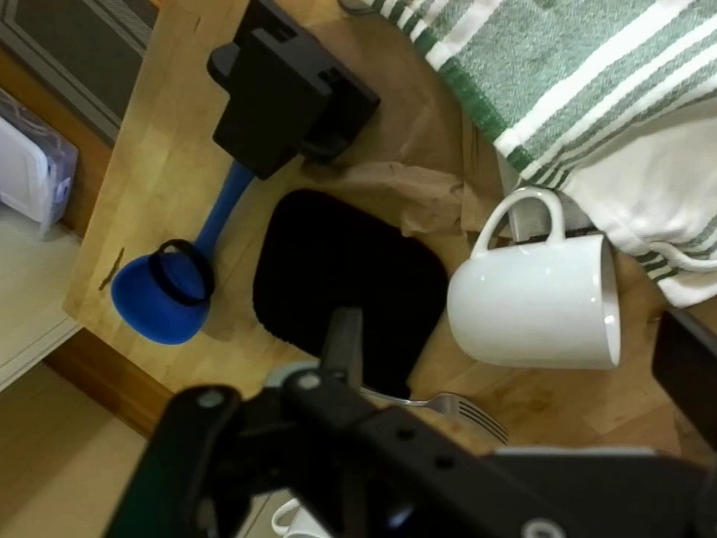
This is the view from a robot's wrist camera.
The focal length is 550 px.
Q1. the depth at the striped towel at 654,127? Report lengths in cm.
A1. 28.6

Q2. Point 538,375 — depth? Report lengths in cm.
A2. 43.5

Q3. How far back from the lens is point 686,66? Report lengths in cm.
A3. 25.2

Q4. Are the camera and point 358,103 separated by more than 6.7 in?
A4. yes

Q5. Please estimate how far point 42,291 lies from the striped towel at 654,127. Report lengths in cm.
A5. 212.9

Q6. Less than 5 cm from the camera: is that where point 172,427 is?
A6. no

